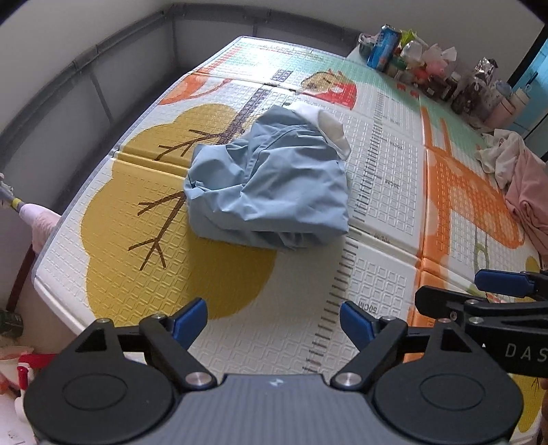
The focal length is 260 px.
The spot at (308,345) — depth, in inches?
That's 11.1 in.
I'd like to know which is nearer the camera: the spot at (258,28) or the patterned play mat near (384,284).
The patterned play mat near (384,284), I think.
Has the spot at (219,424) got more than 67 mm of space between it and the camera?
Nope.
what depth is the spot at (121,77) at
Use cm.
Roughly 105.2 cm from the viewpoint.
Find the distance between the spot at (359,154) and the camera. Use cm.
The camera is 41.8 cm from the spot at (359,154).
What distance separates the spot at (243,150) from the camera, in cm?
Looks like 31.1 cm.
